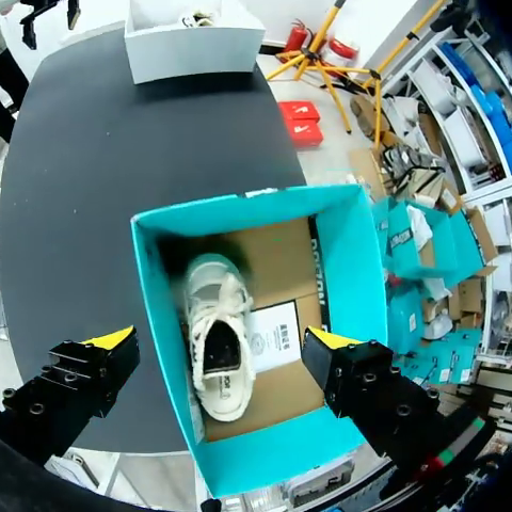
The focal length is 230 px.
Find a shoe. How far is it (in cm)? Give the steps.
Location: (206, 294)
Opposite edges: (187, 341), (247, 335)
Apparent size = sqrt((247 - 187)^2 + (341 - 335)^2) = 60 px
Actual size: about 7.6 cm
Depth = focal length * actual size / apparent size = 230 * 7.6 / 60 = 29.1 cm
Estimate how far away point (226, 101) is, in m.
0.409
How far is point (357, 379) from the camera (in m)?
0.060
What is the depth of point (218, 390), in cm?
31.2
